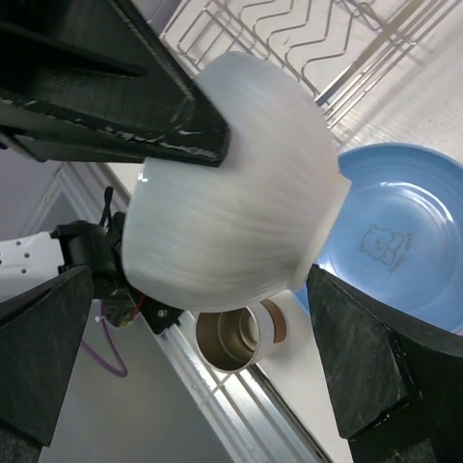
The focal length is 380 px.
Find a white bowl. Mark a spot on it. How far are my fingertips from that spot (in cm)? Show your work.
Where the fingertips would meet: at (197, 276), depth ≈ 14.9 cm
White bowl: at (219, 238), depth ≈ 12.5 cm
Forward = object depth − fingertip depth = 12.5 − 14.9 = -2.4 cm
Right of the fingertips ≈ 0.8 cm
Down from the fingertips ≈ -1.5 cm
Straight-line distance = √(forward² + right² + down²) = √((-2.4)² + 0.8² + (-1.5)²) = 2.9 cm
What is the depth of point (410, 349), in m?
0.073
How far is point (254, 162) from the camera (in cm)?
12.3
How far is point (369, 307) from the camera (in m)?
0.101
